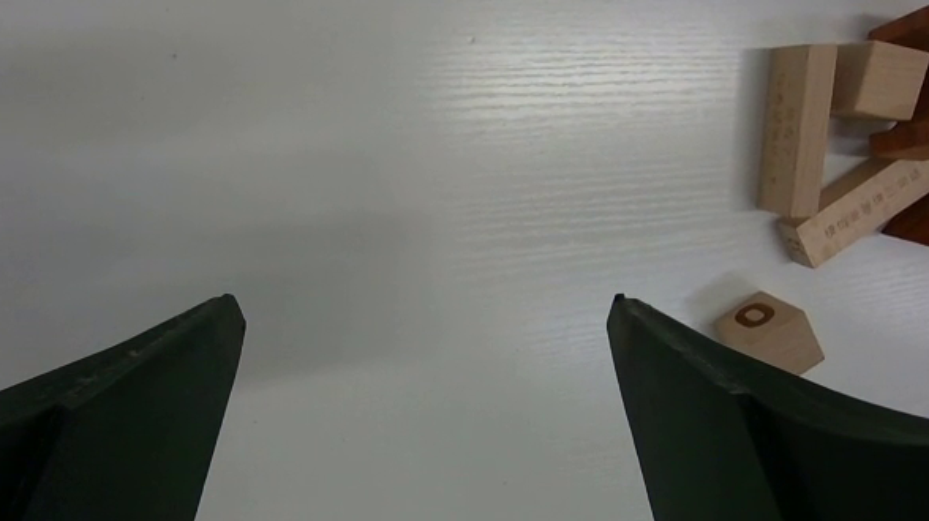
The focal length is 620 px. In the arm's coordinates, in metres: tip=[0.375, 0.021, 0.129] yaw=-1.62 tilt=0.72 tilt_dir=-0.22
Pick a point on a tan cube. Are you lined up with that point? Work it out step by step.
Tan cube: pixel (768, 329)
Going straight down, the gripper lands at: (392, 232)
Error right in the picture ≈ 0.171 m
Error up in the picture ≈ -0.048 m
Picture right, in the arm's axes = (cos(yaw), sin(yaw)) = (cos(-1.62), sin(-1.62)) = (-0.049, -0.999)
Picture up, in the arm's axes = (-sin(yaw), cos(yaw)) = (0.999, -0.049)
Move = error right * picture right + error up * picture up = 0.171 * (-0.049, -0.999) + (-0.048) * (0.999, -0.049) = (-0.056, -0.168) m
New position = tip + move = (0.375, 0.021) + (-0.056, -0.168) = (0.319, -0.147) m
Distance to move = sqrt((-0.056)^2 + (-0.168)^2) = 0.177 m
Lined up (within 0.02 m)? 0.177 >= 0.02, so no
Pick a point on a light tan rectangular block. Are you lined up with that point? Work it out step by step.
Light tan rectangular block: pixel (880, 76)
Going straight down, the gripper lands at: (392, 232)
Error right in the picture ≈ 0.206 m
Error up in the picture ≈ 0.065 m
Picture right, in the arm's axes = (cos(yaw), sin(yaw)) = (cos(-1.62), sin(-1.62)) = (-0.049, -0.999)
Picture up, in the arm's axes = (-sin(yaw), cos(yaw)) = (0.999, -0.049)
Move = error right * picture right + error up * picture up = 0.206 * (-0.049, -0.999) + 0.065 * (0.999, -0.049) = (0.055, -0.209) m
New position = tip + move = (0.375, 0.021) + (0.055, -0.209) = (0.430, -0.188) m
Distance to move = sqrt(0.055^2 + (-0.209)^2) = 0.216 m
Lined up (within 0.02 m)? 0.216 >= 0.02, so no
